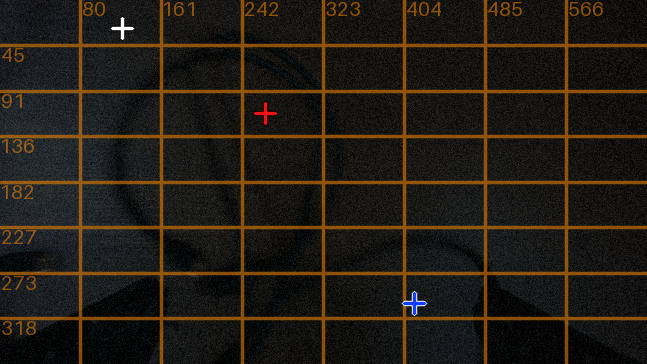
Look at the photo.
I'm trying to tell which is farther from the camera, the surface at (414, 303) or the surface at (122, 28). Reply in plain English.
Of the two, the surface at (414, 303) and the surface at (122, 28), the farther is the surface at (414, 303).
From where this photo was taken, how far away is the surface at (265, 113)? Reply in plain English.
The distance between the lens and the surface at (265, 113) is 24.6 cm.
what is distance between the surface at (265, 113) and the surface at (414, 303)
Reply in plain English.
The surface at (414, 303) lies at a distance from the surface at (265, 113) of about 19.0 cm.
